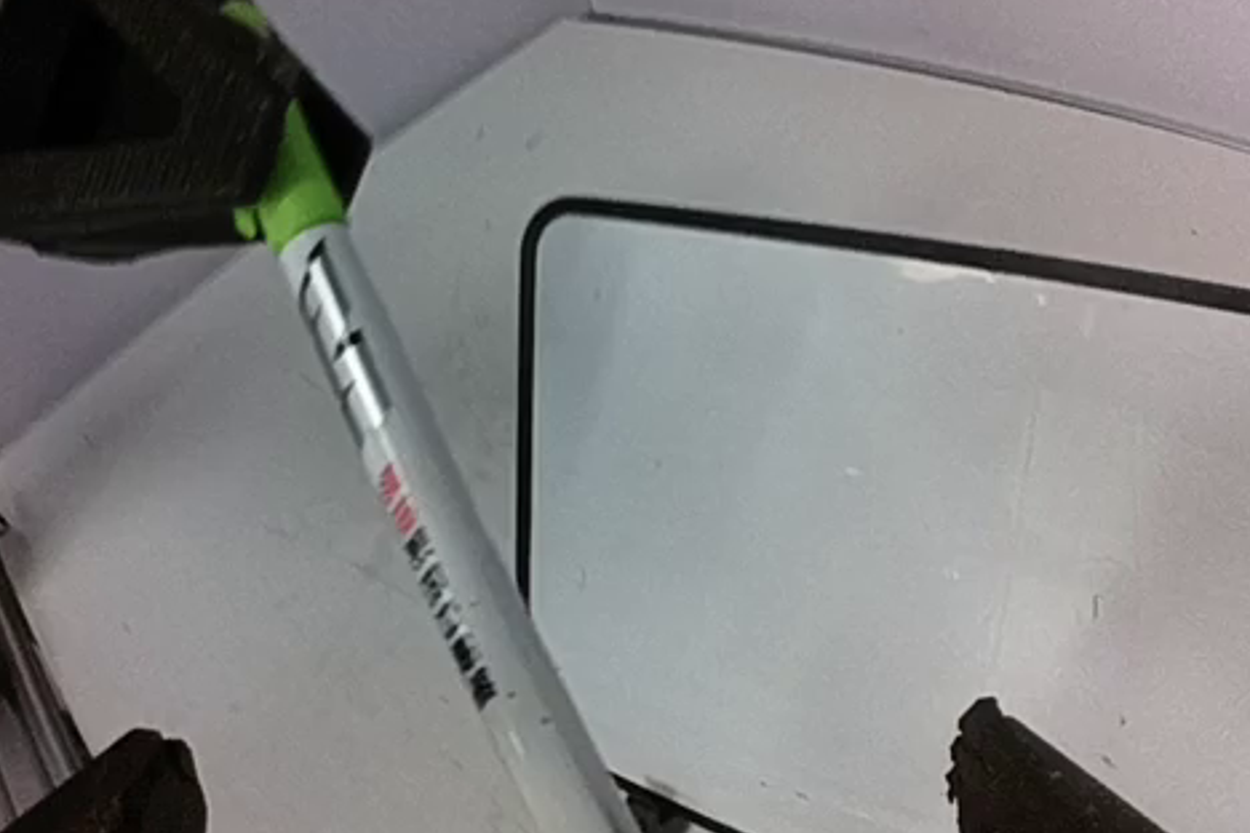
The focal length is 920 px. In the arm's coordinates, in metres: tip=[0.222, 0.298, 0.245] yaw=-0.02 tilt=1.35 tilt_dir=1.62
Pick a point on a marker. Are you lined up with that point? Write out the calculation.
Marker: pixel (442, 567)
Going straight down, the gripper lands at: (591, 794)
Offset right in the image ≈ -0.012 m
Offset up in the image ≈ 0.023 m
Image right, in the arm's axes = (cos(yaw), sin(yaw)) = (cos(-0.02), sin(-0.02)) = (1.000, -0.020)
Image up, in the arm's axes = (-sin(yaw), cos(yaw)) = (0.020, 1.000)
Move = offset right × image right + offset up × image up = -0.012 × (1.000, -0.020) + 0.023 × (0.020, 1.000) = (-0.012, 0.023) m
Goal = tip + move = (0.222, 0.298) + (-0.012, 0.023) = (0.210, 0.321) m
Length of the move = √((-0.012)² + 0.023²) = 0.026 m
Lined up (within 0.02 m)? 0.026 ≥ 0.02, so no
